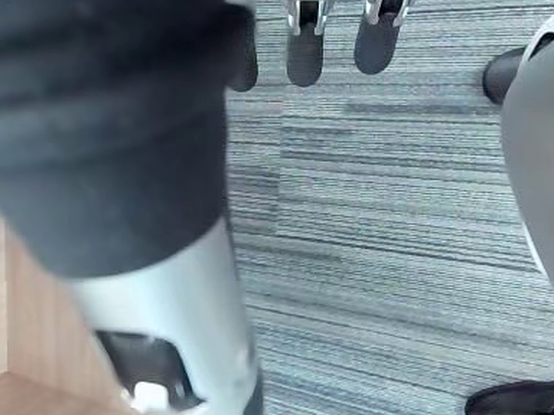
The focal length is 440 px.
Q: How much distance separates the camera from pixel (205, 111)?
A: 4.9 cm
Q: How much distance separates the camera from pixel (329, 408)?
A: 66.4 cm
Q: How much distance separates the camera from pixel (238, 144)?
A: 65.0 cm
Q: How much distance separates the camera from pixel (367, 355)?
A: 63.3 cm
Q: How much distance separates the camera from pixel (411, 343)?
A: 61.1 cm
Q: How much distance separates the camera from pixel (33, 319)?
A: 72.0 cm
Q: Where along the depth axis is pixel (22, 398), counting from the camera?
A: 68.3 cm
